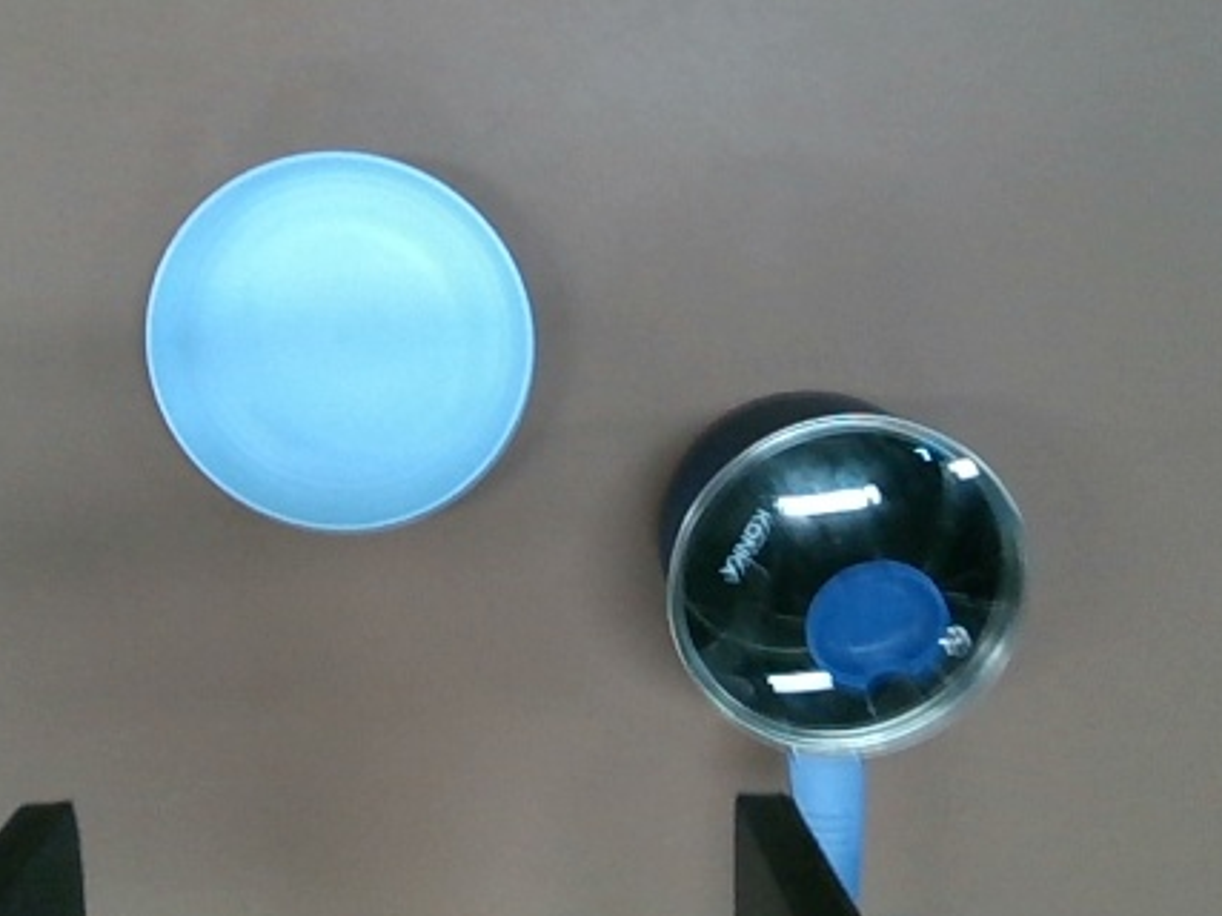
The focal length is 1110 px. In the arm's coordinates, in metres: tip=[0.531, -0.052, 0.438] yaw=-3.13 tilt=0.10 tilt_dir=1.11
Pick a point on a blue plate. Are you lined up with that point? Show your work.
Blue plate: pixel (339, 322)
Spot straight below the gripper: (489, 360)
Gap right in the image ≈ -0.081 m
Gap up in the image ≈ 0.021 m
Image right, in the arm's axes = (cos(yaw), sin(yaw)) = (cos(-3.13), sin(-3.13)) = (-1.000, -0.012)
Image up, in the arm's axes = (-sin(yaw), cos(yaw)) = (0.012, -1.000)
Move = gap right × image right + gap up × image up = -0.081 × (-1.000, -0.012) + 0.021 × (0.012, -1.000) = (0.081, -0.020) m
New position = tip + move = (0.531, -0.052) + (0.081, -0.020) = (0.612, -0.072) m
Length of the move = √(0.081² + (-0.020)²) = 0.083 m
Lined up (within 0.02 m)? 0.083 ≥ 0.02, so no
